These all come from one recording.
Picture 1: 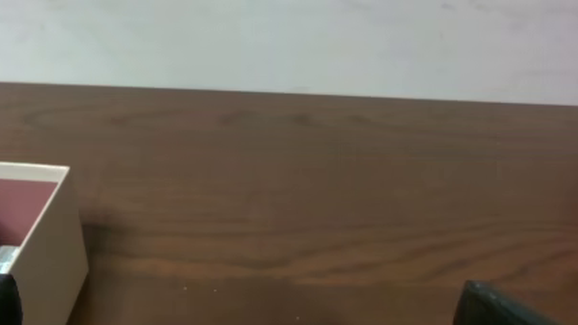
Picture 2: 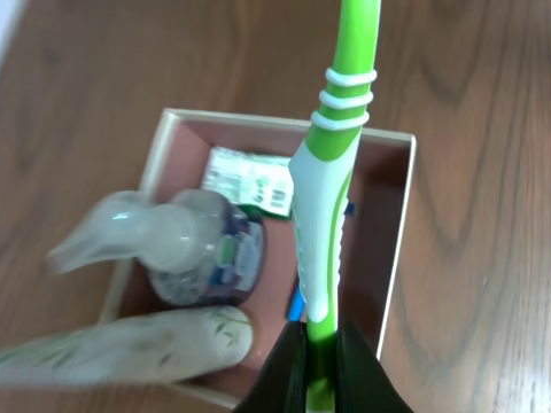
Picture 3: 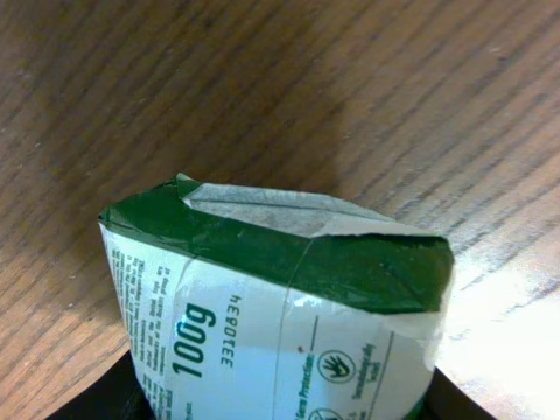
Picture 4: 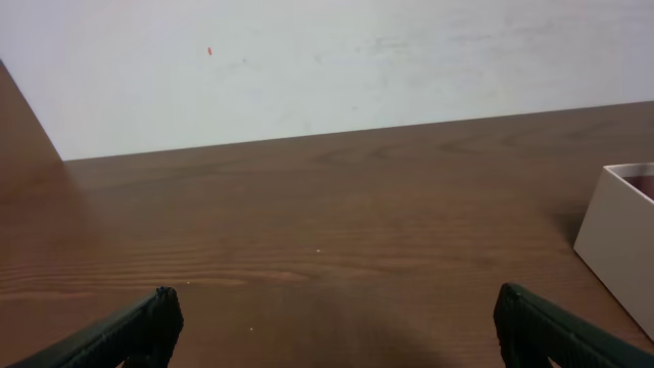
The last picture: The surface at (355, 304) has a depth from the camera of 29.2 cm.
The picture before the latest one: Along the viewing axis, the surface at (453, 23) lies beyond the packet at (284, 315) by 2.0 cm.
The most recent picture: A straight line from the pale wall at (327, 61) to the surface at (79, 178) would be 47.7 cm long.
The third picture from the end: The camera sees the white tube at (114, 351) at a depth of 16.3 cm.
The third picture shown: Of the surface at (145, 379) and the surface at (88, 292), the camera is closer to the surface at (145, 379).
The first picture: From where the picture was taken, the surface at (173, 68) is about 58.2 cm away.
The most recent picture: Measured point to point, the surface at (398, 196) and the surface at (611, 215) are 21.2 cm apart.
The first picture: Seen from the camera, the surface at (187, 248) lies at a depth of 34.2 cm.
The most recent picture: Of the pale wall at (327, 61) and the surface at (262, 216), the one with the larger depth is the pale wall at (327, 61).
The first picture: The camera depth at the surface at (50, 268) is 23.9 cm.
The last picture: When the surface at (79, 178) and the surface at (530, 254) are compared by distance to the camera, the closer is the surface at (530, 254).
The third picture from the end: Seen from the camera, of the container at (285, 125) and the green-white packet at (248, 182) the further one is the green-white packet.
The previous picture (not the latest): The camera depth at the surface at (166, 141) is 8.2 cm.
